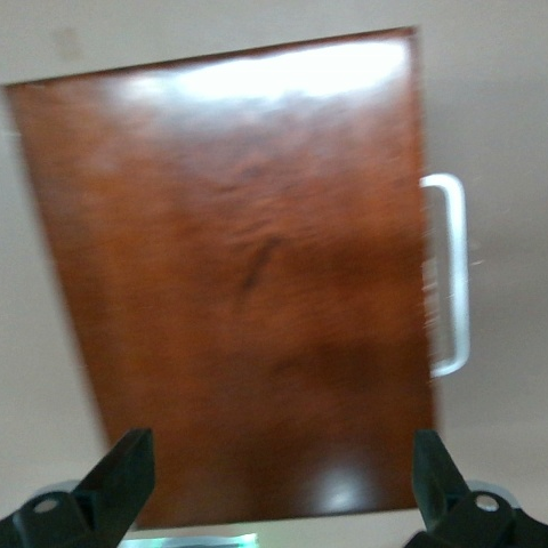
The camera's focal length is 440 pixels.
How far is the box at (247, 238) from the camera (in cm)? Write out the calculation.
Actual size: about 34.2 cm
Opposite edges: (220, 54), (288, 518)
Apparent size = sqrt((288 - 220)^2 + (518 - 54)^2) = 469 px
Distance = focal length * actual size / apparent size = 440 * 34.2 / 469 = 32.1 cm
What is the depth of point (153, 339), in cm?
31.4
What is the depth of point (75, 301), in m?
0.308
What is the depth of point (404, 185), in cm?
27.9
